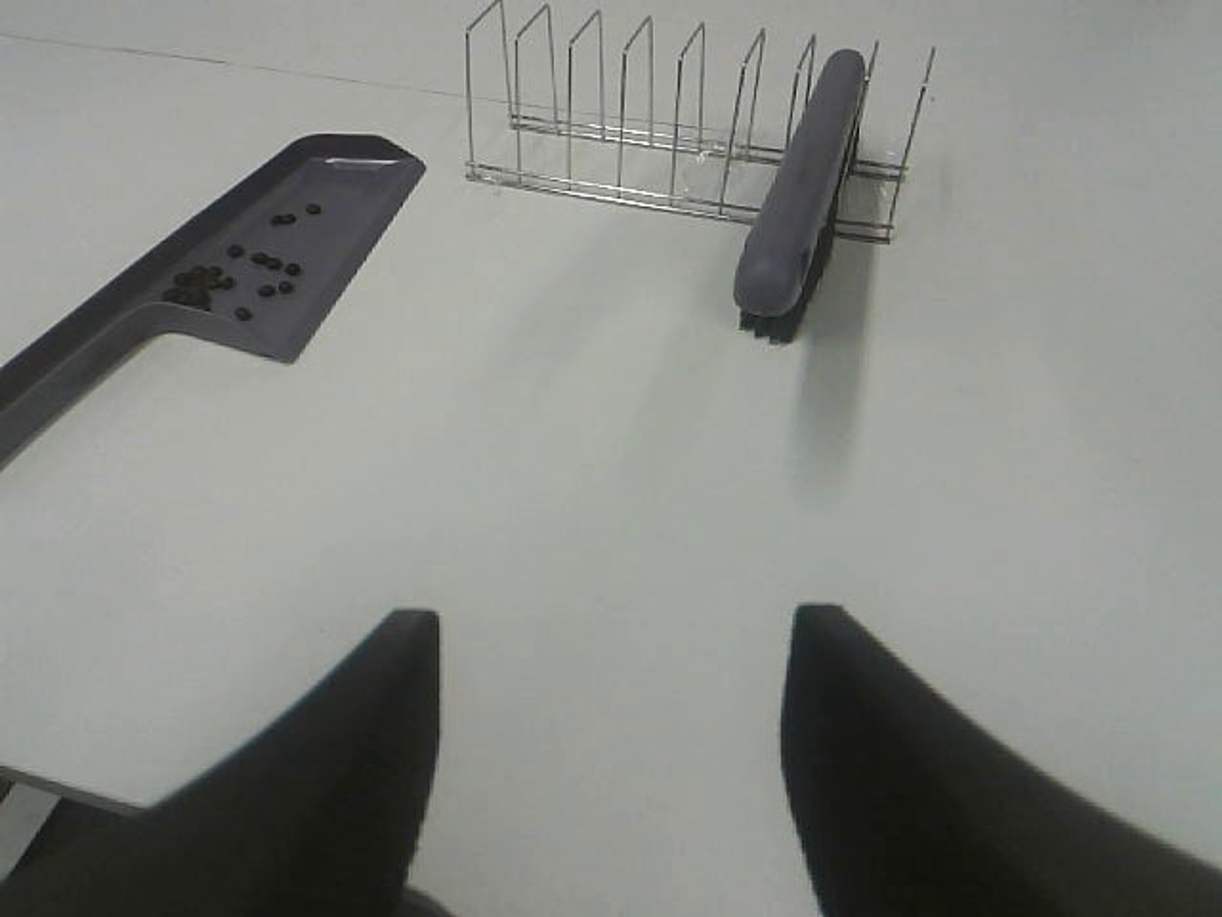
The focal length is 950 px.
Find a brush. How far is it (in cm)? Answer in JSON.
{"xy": [799, 182], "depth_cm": 45.5}
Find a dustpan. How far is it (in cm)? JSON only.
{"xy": [212, 266], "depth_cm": 59.0}
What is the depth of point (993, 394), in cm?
52.9
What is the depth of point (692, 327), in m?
0.57
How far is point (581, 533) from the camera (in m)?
0.46
